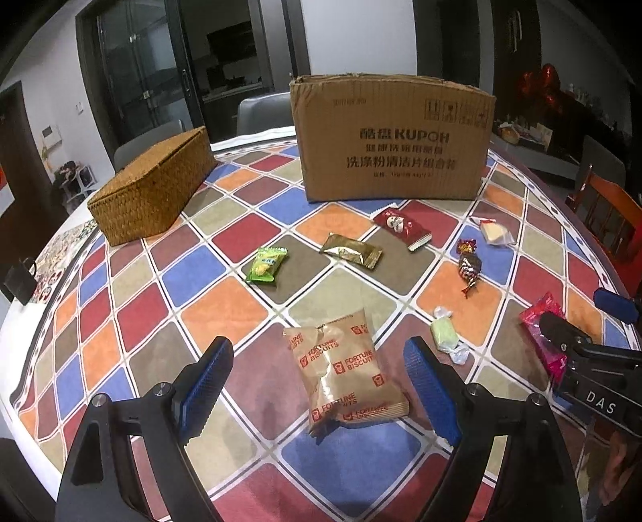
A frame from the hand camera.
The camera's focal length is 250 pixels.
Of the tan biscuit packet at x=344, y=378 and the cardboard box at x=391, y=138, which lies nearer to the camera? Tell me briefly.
The tan biscuit packet, I think.
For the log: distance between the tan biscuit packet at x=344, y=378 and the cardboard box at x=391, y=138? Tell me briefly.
Around 236 millimetres.
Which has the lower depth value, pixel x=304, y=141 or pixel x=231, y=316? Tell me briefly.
The closer one is pixel x=231, y=316.
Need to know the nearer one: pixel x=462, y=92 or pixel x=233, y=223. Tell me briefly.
Pixel x=462, y=92 is closest.
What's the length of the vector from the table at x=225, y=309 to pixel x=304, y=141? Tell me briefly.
About 189 millimetres.
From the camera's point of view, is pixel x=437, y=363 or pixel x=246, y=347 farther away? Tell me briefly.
I'd go with pixel x=246, y=347.
